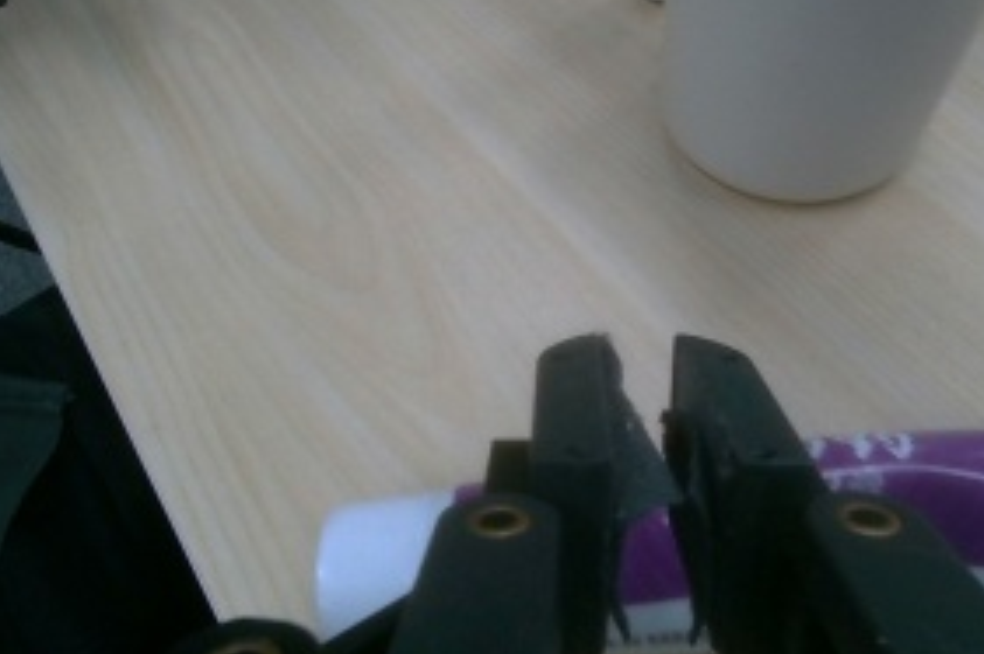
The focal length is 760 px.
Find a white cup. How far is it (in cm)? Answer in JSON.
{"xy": [821, 15], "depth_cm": 14.2}
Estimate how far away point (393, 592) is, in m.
0.120
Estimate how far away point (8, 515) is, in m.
0.258
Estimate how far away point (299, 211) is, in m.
0.204
